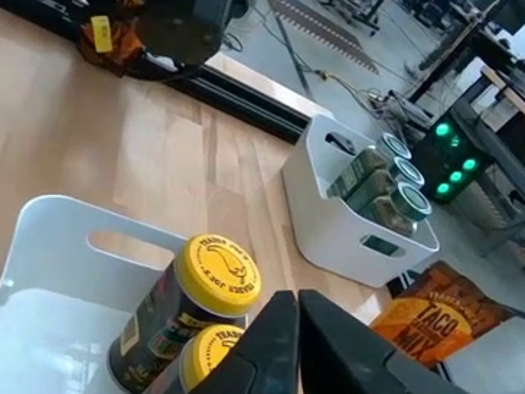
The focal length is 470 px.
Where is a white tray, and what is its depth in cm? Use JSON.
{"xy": [333, 231], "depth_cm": 47.3}
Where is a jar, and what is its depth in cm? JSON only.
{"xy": [205, 290], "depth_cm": 23.8}
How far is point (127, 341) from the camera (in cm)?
28.7
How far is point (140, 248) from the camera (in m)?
0.385
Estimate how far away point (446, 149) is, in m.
3.407
